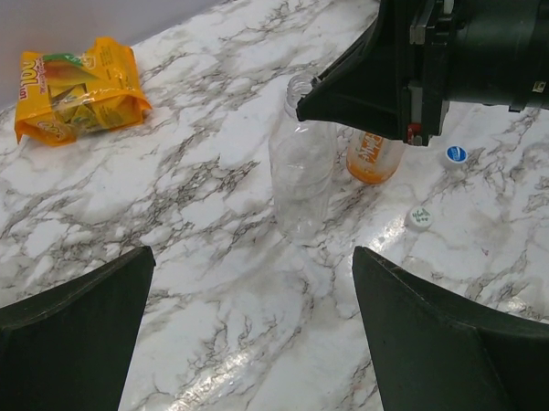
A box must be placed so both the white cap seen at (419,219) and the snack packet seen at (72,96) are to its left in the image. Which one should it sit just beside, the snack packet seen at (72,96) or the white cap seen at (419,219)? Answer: the white cap
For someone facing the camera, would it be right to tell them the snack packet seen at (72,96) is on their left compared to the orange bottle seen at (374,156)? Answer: no
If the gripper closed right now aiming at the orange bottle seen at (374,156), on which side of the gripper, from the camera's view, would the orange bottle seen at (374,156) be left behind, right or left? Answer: right
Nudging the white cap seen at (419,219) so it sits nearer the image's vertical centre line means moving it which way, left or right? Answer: left
